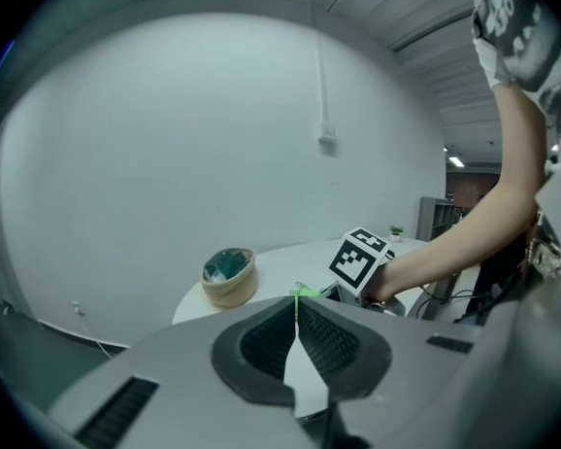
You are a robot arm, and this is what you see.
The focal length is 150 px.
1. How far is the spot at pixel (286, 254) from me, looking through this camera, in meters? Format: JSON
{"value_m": 0.634}
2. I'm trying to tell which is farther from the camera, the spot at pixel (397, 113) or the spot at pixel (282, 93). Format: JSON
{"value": "spot at pixel (397, 113)"}
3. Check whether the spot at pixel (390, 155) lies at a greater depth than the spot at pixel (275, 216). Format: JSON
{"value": true}
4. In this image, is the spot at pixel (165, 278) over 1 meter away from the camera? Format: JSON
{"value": false}
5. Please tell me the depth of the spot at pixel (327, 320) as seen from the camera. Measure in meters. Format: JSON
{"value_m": 0.070}
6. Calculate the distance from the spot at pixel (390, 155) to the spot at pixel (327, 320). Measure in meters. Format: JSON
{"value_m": 1.200}
